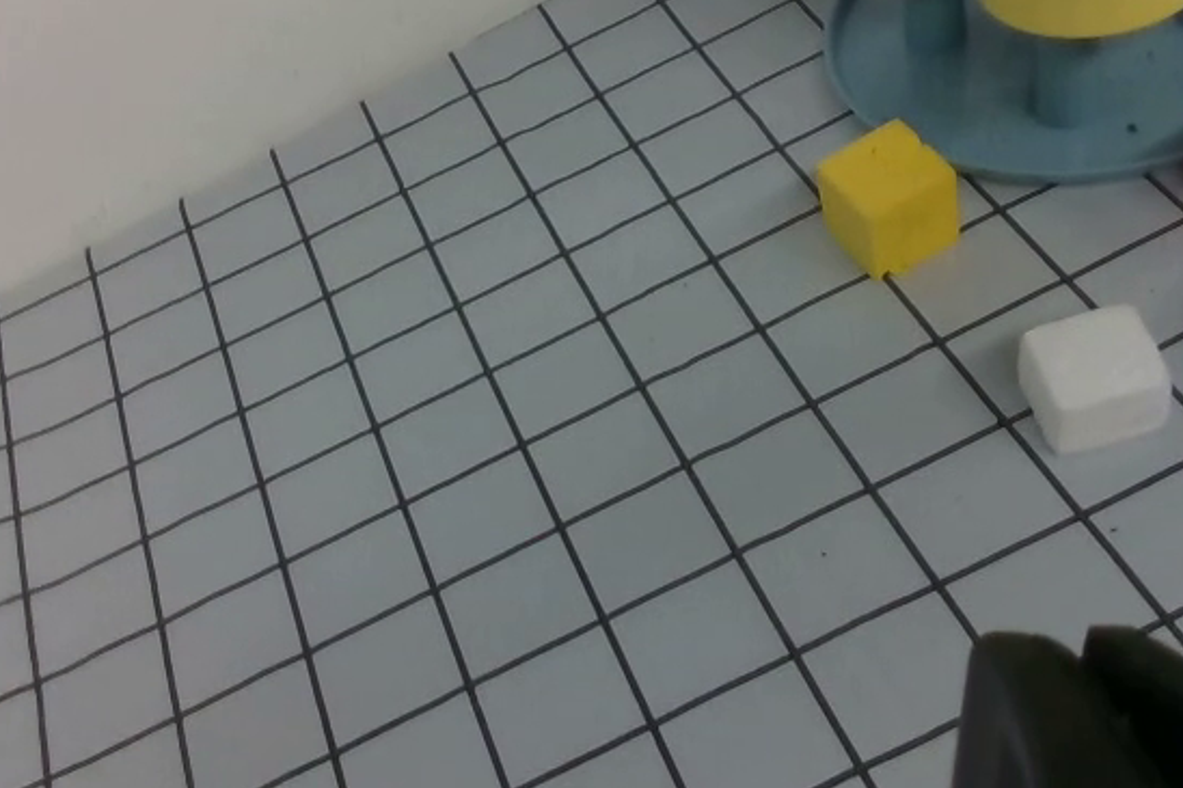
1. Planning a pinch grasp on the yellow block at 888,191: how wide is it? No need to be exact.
about 5 cm
